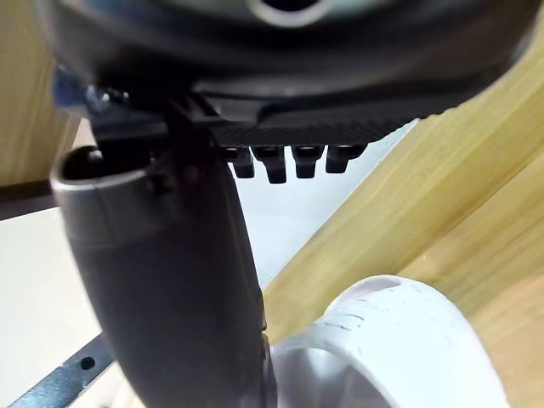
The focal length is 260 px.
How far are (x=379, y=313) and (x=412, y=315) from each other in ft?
0.052

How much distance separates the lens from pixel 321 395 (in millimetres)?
97

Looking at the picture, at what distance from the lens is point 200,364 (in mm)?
59

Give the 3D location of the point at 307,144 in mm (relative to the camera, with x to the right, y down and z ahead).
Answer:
(8, -17, 67)

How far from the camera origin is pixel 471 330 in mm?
121

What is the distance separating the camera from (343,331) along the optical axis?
0.338 feet

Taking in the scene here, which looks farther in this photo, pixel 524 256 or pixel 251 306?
pixel 524 256

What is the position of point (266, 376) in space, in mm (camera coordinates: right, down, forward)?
(-4, 53, 80)

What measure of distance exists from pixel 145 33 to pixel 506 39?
0.061 m

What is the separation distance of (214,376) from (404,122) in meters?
0.076

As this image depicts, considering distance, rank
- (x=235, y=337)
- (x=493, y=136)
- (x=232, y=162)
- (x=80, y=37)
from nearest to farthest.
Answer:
(x=80, y=37) → (x=235, y=337) → (x=232, y=162) → (x=493, y=136)

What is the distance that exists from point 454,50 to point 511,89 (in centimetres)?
10.6

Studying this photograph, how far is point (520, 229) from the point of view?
127 mm

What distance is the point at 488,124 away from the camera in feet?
0.391

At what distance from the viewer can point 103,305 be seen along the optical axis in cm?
5.0

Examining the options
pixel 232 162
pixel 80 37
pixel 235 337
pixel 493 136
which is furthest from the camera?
pixel 493 136

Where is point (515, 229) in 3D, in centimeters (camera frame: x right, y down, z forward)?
(11.9, 1.0, 12.7)

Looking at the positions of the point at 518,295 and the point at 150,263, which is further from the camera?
the point at 518,295

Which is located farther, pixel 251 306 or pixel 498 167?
pixel 498 167

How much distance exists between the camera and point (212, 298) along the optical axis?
5.5 cm

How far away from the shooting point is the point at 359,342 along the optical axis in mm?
97

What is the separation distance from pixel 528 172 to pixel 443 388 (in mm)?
106
